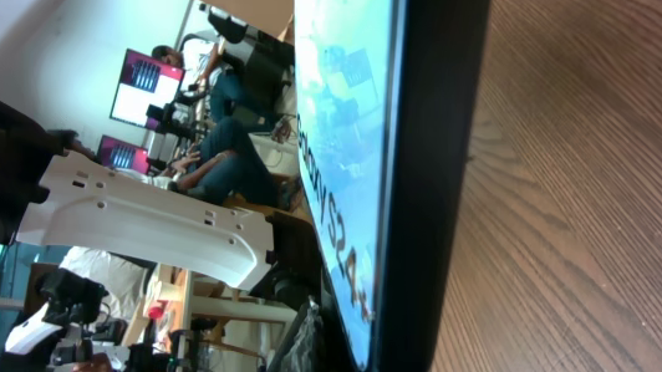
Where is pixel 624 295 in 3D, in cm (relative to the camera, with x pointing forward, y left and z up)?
(26.2, -19.7, -7.4)

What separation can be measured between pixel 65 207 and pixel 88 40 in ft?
12.17

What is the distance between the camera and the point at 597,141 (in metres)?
0.30

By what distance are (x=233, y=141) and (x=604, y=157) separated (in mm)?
1966

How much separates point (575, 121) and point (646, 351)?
179mm

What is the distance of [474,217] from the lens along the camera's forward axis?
1.300ft

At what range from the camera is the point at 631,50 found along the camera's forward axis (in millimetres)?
300

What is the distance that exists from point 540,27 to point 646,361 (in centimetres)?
30.2

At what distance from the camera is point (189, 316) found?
145.9 cm

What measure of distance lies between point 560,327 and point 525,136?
0.17 meters

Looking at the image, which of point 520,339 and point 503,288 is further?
point 503,288

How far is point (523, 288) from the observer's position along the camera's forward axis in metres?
0.33

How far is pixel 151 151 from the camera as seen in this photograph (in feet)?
8.52

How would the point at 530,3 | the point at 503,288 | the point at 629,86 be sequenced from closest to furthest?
the point at 629,86
the point at 503,288
the point at 530,3

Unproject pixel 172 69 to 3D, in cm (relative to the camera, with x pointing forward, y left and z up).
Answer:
(249.9, 97.1, 72.0)

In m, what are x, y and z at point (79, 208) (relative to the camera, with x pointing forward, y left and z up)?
(0.313, 0.190, -0.017)

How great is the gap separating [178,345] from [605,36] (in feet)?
4.66

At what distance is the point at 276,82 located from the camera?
3555 mm

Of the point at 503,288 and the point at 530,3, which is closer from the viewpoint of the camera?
the point at 503,288

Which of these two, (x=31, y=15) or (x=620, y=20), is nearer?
(x=31, y=15)

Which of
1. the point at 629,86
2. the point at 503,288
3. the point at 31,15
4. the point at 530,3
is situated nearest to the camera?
the point at 31,15

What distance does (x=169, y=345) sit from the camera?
1.43 metres

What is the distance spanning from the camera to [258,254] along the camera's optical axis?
15.04 inches
